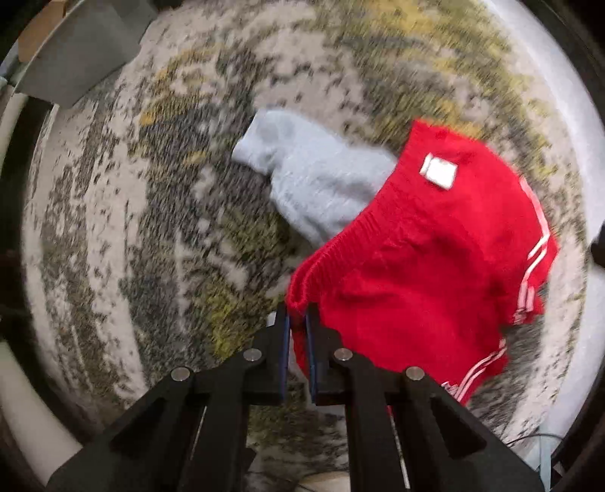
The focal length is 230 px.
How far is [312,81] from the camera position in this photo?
229 mm

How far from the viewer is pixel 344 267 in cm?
13.1

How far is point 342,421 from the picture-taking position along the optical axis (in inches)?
8.60

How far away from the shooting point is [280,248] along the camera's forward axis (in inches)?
9.03

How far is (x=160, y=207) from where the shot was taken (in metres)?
0.247

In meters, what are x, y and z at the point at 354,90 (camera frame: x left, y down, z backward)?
(-0.068, -0.187, -0.224)

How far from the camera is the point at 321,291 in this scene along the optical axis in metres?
0.128

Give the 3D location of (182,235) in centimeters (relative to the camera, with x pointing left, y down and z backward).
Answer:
(13.0, -1.5, -24.2)

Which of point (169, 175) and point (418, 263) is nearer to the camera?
point (418, 263)

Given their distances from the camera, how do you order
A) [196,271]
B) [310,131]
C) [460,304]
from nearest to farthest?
[460,304] < [310,131] < [196,271]

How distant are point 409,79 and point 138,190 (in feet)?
1.266

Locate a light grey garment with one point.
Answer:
[313,177]

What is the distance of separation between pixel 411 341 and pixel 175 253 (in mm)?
249

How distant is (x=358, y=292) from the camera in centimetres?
13.1

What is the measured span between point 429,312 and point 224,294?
19.4cm

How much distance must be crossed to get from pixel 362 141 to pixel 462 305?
185mm

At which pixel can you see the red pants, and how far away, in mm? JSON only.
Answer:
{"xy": [427, 265], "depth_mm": 143}

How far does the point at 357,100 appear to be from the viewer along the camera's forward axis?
223 millimetres

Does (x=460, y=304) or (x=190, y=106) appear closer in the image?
(x=460, y=304)
